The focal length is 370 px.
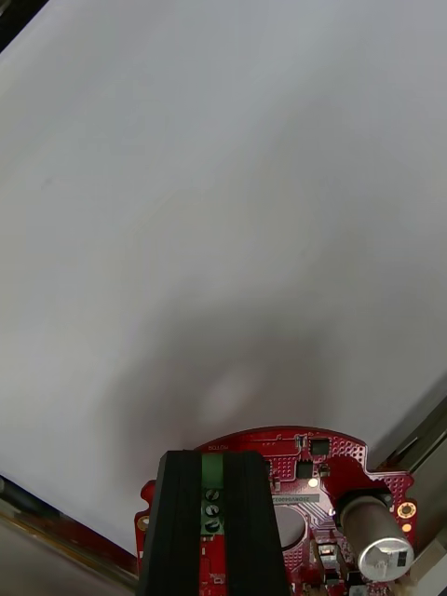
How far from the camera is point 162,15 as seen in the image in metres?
0.11

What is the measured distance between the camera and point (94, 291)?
12.5 centimetres

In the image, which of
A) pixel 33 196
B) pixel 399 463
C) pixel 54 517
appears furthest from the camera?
pixel 399 463

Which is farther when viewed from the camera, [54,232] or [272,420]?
[272,420]

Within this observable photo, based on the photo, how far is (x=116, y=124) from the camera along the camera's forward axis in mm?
116

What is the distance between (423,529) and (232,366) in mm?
104

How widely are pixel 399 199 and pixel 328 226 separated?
3.1 cm

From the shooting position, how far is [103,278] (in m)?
0.12

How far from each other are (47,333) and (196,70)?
101 mm

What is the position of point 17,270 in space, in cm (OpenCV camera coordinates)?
(-6.4, -0.6, 11.9)

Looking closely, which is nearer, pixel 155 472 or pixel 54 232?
pixel 54 232

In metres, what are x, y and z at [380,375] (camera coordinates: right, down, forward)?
(0.071, 0.037, 0.155)

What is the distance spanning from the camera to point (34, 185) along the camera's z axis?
0.378 feet

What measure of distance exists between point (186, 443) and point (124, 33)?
5.68 inches

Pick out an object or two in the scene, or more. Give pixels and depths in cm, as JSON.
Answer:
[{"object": "round red circuit board", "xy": [308, 507], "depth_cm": 11.9}]

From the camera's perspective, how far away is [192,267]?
0.13m

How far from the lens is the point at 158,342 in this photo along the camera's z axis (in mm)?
133

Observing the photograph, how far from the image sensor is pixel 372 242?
0.14 meters
